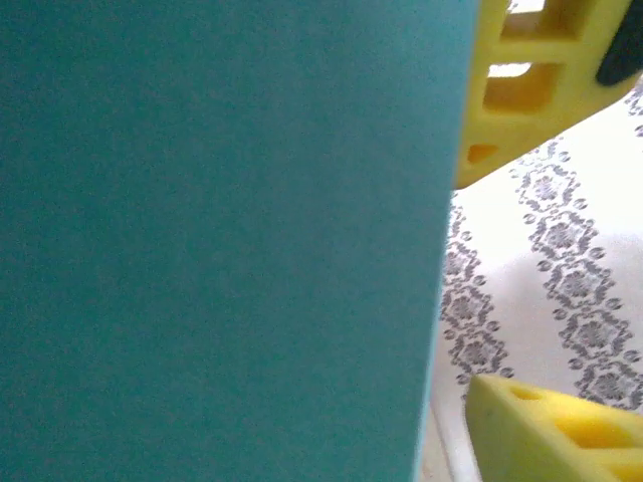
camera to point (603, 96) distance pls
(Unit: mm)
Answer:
59 mm.
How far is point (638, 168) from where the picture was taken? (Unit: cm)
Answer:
43.6 cm.
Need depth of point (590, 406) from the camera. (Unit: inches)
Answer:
2.9 in.
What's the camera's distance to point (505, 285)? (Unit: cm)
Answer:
49.5 cm.
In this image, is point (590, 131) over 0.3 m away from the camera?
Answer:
Yes.
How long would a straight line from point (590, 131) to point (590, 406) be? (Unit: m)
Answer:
0.494 m.
